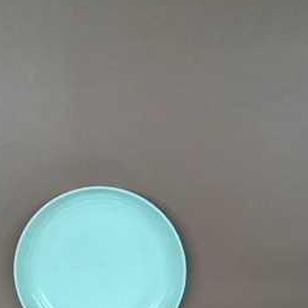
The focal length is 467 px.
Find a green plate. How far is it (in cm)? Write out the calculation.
Pixel: (100, 271)
Opposite edges: (13, 270), (186, 270)
Size in the image = 186 − 13 = 173 px
Physical size ≈ 20.1 cm
Distance = focal length × physical size ÷ size in the image = 467 × 20.1 ÷ 173 = 54.3 cm
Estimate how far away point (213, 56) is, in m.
0.526
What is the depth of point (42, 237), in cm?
54.5
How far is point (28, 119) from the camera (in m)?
0.541
